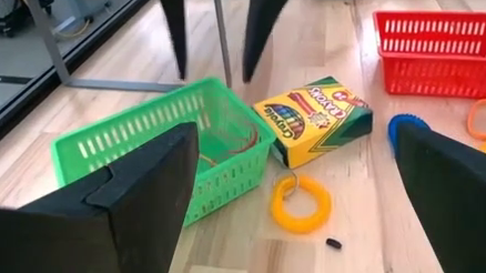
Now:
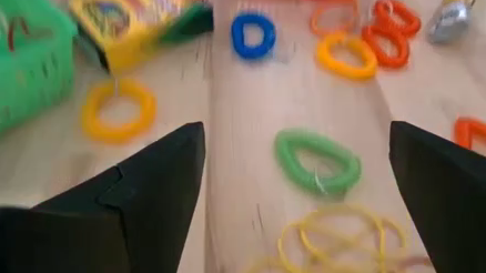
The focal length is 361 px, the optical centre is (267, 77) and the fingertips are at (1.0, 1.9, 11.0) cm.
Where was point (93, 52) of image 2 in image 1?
[275, 149]
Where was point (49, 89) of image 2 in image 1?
[248, 181]
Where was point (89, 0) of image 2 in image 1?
[269, 104]
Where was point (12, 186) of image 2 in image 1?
[224, 265]
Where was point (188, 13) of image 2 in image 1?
[352, 117]
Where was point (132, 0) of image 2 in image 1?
[304, 105]
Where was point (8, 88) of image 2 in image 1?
[225, 181]
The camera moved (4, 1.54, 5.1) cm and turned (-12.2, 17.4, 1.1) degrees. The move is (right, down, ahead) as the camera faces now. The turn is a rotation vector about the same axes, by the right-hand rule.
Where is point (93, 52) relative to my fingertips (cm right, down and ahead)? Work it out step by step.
In image 1: (275, 149)
Lens distortion: small
With the camera's turn undone = (275, 149) rotated by (12.2, -17.4, -1.1) degrees = (164, 73)
Shift in x = 164 − 93 = 71 px
Pixels from centre = 164 − 267 = -103 px
Depth = (focal length × move right − pixels from centre × move ahead) ÷ shift = (361 × 4 − (-103) × 5.1) ÷ 71 = (1444 − (-525.3)) ÷ 71 = 1969.3 ÷ 71 = 27.7 cm
Right of the camera = (x − centre x) × depth ÷ focal length = (93 − 267) × 27.7 ÷ 361 = -13.4 cm
Down from the camera = (y − centre y) × depth ÷ focal length = (52 − 77) × 27.7 ÷ 361 = -1.9 cm
From the fingertips = (right, down, depth) − fingertips = (-13.4, -1.9, 27.7) − (1.0, 1.9, 11.0) = (-14.4, -3.8, 16.7) cm
Would closing now pinch that exact spot? no
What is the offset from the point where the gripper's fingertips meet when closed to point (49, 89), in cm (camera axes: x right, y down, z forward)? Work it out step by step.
In image 1: (248, 181)
Lens distortion: small
With the camera's turn undone = (248, 181) rotated by (12.2, -17.4, -1.1) degrees = (137, 106)
Shift in x = 137 − 49 = 88 px
Pixels from centre = 137 − 267 = -130 px
Depth = (focal length × move right − pixels from centre × move ahead) ÷ shift = (361 × 4 − (-130) × 5.1) ÷ 88 = (1444 − (-663)) ÷ 88 = 2107 ÷ 88 = 23.9 cm
Right of the camera ≈ -14.6 cm
Down from the camera ≈ 0.8 cm
From the fingertips = (right, down, depth) − fingertips = (-14.6, 0.8, 23.9) − (1.0, 1.9, 11.0) = (-15.6, -1.1, 12.9) cm
Would closing now pinch that exact spot? no
